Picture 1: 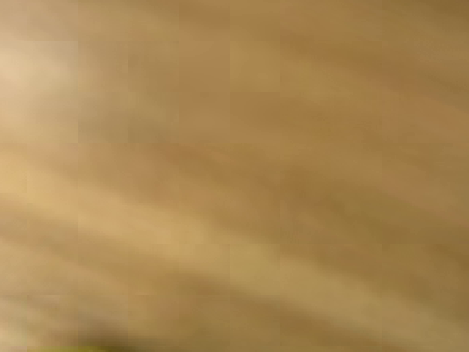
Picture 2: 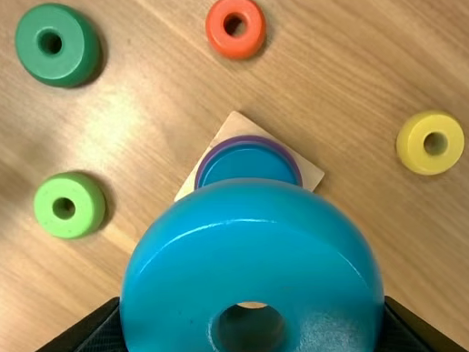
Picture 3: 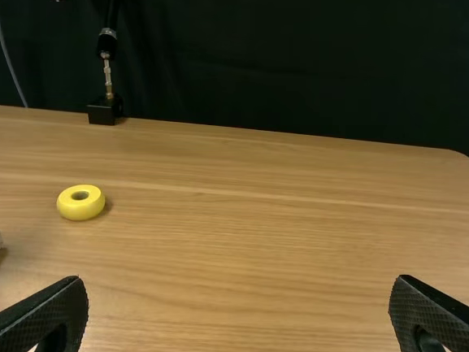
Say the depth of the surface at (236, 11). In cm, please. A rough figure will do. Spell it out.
Sixty-one centimetres.
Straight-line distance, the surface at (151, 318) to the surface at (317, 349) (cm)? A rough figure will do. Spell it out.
Thirteen centimetres.
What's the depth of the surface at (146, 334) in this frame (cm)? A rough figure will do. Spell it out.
Twenty-four centimetres.
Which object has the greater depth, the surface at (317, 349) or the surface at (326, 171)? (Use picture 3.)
The surface at (326, 171).
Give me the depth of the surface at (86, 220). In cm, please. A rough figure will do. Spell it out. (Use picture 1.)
Seventeen centimetres.
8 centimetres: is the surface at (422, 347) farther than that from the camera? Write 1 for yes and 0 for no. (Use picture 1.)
1
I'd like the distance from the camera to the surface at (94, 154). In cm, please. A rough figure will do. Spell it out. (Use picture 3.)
Forty-seven centimetres.
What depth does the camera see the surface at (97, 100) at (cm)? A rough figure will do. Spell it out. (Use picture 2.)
Twenty-eight centimetres.
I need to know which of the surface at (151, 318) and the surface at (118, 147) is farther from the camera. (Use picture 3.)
The surface at (118, 147).
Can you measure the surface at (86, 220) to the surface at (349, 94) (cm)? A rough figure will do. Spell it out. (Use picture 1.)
Eight centimetres.
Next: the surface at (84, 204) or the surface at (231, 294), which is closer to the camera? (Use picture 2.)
The surface at (231, 294).
